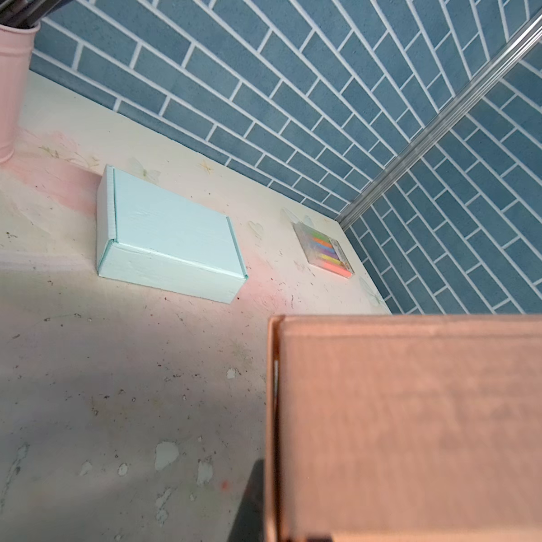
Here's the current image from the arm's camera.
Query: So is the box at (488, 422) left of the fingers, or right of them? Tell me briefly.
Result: Horizontally, the box at (488, 422) is offset from the gripper to the right.
